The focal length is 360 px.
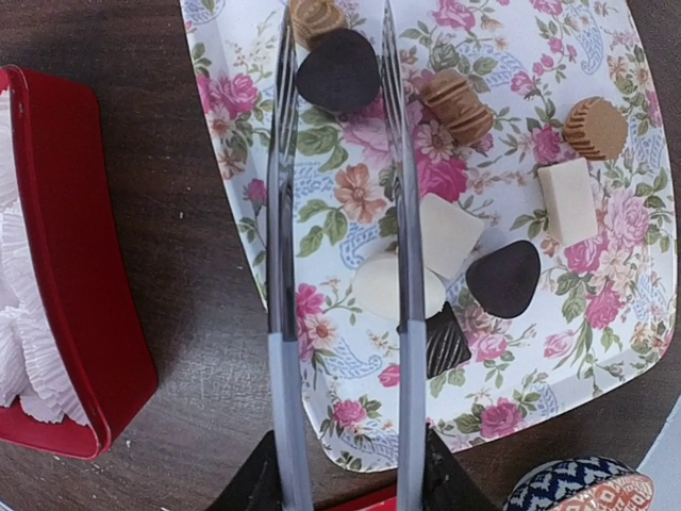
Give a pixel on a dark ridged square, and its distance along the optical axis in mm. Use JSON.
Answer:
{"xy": [447, 341], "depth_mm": 148}

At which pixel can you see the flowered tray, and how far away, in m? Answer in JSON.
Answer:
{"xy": [499, 43], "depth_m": 0.135}

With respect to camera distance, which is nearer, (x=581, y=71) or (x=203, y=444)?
(x=581, y=71)

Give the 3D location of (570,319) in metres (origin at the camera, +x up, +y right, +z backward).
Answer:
(-0.035, 0.118, -0.162)

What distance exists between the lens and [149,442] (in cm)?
18.5

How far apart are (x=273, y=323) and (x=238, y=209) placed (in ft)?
0.246

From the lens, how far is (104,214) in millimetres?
148

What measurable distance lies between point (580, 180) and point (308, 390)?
15.4 cm

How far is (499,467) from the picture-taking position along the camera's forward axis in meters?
0.186

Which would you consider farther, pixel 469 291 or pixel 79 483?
pixel 79 483

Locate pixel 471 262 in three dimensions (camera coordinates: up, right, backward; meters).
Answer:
(-0.004, 0.057, -0.155)

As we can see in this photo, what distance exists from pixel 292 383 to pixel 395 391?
4.23 inches

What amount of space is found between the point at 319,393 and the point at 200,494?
0.132 metres

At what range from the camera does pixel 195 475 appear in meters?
0.189

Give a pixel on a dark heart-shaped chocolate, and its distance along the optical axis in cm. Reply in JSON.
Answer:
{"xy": [338, 69], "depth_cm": 12.3}

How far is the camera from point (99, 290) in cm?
13.8

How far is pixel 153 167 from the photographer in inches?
5.98

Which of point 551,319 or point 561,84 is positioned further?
point 551,319

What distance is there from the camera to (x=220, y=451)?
0.604 feet

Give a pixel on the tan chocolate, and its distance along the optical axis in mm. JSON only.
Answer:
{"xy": [316, 15], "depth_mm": 120}

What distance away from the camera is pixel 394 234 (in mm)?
154
